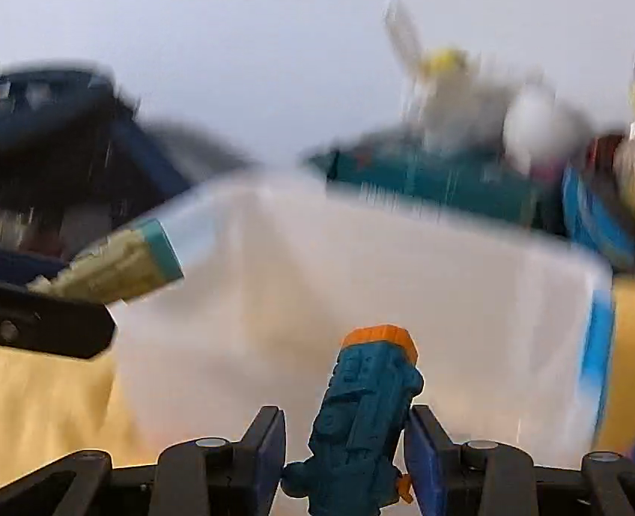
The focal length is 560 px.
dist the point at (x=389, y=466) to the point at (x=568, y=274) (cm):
22.0
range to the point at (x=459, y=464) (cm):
9.6
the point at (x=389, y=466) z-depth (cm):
12.3
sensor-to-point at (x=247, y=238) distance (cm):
39.6
